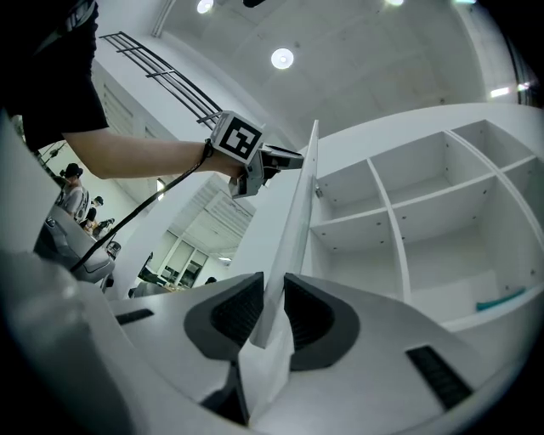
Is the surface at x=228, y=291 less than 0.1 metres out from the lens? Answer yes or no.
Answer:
Yes
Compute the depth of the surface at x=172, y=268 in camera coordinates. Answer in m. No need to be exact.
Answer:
About 4.8 metres
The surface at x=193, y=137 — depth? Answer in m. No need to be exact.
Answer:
About 1.4 metres
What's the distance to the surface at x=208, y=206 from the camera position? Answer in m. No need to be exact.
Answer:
About 2.3 metres
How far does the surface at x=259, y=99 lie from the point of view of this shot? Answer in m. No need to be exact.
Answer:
About 3.0 metres
